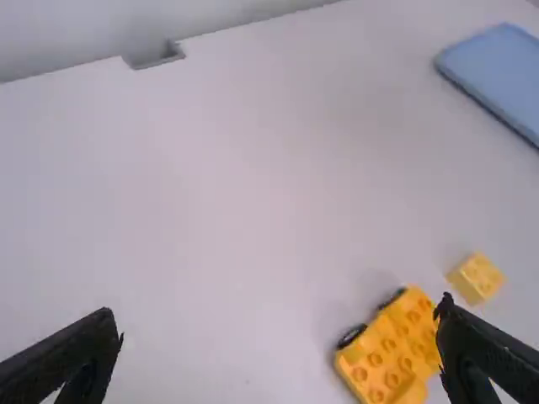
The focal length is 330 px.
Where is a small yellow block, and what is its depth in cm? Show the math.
Pixel: (476, 278)
Endpoints: (459, 293), (493, 264)
Apparent size = √((493 - 459)² + (293 - 264)²) = 45 px
Actual size ≈ 4.1 cm
Depth = focal length × actual size / apparent size = 330 × 4.1 / 45 = 30.1 cm
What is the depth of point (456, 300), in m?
0.291
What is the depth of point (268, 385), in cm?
22.5
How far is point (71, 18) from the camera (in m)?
0.324
